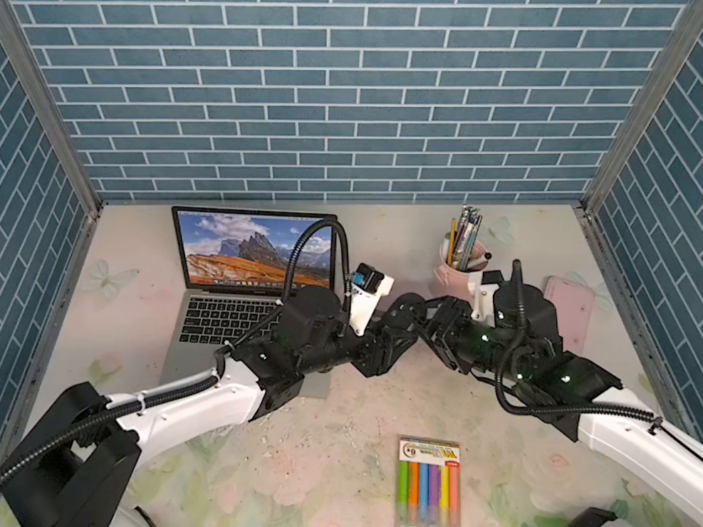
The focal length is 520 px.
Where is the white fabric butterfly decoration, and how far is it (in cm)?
(100, 268), 111.6 cm
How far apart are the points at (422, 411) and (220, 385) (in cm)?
47.5
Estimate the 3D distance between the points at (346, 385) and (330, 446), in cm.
11.3
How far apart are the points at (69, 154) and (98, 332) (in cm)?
39.7
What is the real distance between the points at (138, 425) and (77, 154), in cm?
86.1
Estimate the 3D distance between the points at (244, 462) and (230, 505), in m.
0.067
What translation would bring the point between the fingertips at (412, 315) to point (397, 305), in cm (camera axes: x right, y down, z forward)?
-2.2, -1.4, 0.3
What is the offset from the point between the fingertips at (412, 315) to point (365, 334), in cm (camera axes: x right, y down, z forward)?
-7.8, 1.6, -8.1
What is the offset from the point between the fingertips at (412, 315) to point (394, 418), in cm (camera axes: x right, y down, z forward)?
-1.2, 19.3, 11.4
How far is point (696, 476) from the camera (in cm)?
47.5
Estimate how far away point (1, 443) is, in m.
0.925
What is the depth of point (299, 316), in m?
0.618
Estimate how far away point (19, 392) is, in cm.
98.6
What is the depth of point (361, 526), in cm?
80.3
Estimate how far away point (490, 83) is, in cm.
103.7
